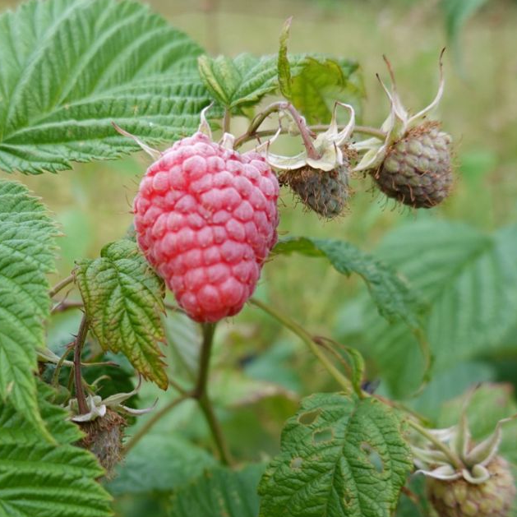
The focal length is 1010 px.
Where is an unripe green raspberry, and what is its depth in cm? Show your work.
Location: (474, 501)
Edge pixels: (438, 514), (515, 487)
Size in pixels = √((515 − 438)² + (514 − 487)²) = 82 px
Physical size ≈ 1.2 cm
Distance = focal length × physical size / size in pixels = 1010 × 1.2 / 82 = 14.8 cm
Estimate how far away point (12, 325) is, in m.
0.13
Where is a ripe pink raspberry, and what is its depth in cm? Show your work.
Location: (209, 223)
Edge pixels: (202, 134), (213, 320)
Size in pixels = √((213 − 202)² + (320 − 134)²) = 186 px
Physical size ≈ 2.4 cm
Distance = focal length × physical size / size in pixels = 1010 × 2.4 / 186 = 13.0 cm
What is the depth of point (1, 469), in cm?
12.9
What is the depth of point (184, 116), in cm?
14.9
